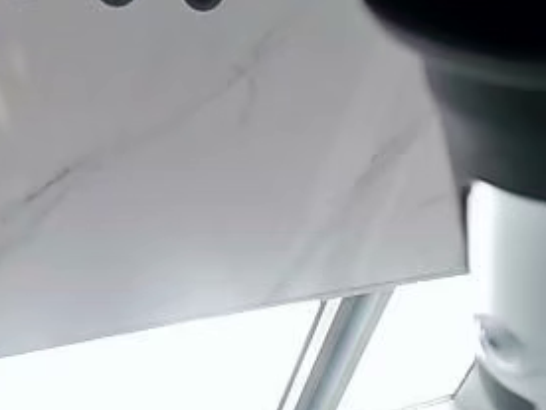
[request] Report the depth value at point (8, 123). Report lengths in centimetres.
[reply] 71.7
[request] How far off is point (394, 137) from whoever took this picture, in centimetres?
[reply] 107.0
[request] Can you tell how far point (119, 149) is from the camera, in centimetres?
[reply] 81.5
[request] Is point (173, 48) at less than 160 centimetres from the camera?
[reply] Yes.
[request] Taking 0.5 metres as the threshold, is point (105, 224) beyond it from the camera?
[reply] Yes.
